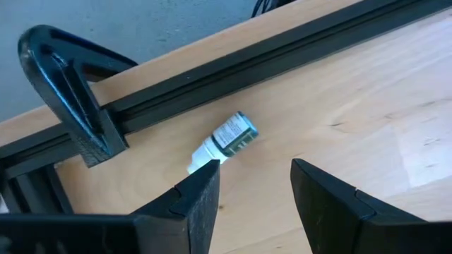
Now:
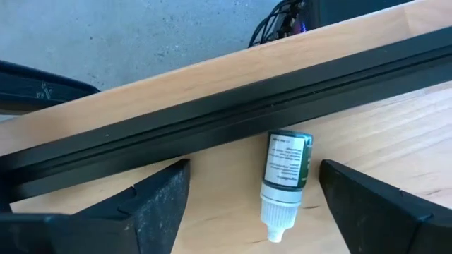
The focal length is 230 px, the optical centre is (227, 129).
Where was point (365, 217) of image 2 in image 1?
on the gripper
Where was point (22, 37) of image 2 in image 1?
hidden
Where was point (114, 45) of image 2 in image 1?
[116, 34]
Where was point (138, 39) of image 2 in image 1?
[138, 26]
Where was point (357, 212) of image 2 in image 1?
on the gripper
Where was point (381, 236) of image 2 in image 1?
on the gripper
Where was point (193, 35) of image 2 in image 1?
[192, 17]
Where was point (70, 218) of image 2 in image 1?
on the gripper
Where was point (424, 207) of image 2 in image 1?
on the gripper
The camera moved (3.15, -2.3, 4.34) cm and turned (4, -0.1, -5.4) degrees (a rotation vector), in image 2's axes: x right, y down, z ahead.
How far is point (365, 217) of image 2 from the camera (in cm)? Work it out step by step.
Same point in image 1: it moves with the camera, so can't triangulate
Estimated depth ≈ 7.4 cm
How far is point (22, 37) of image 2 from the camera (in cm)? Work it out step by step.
Same point in image 1: hidden, so can't triangulate
Estimated depth ≈ 84.8 cm
